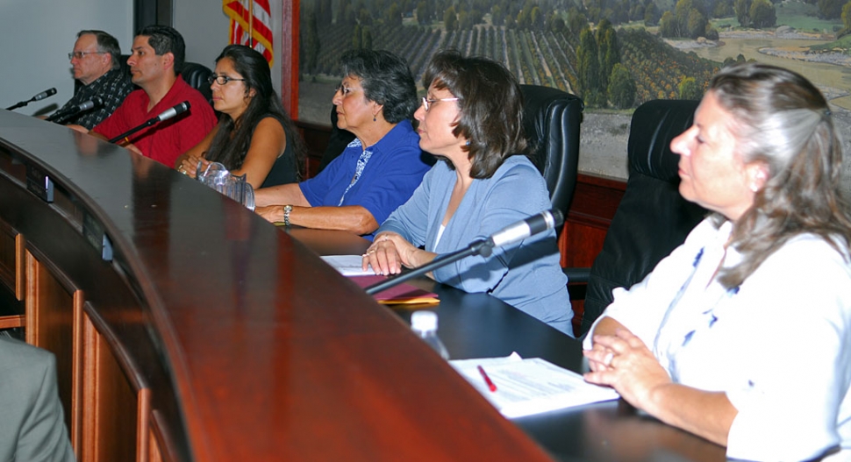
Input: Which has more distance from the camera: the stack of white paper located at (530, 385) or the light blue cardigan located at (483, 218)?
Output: The light blue cardigan.
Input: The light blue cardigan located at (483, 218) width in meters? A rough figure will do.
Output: 0.5 metres.
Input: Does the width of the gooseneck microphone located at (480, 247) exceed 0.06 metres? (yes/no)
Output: No.
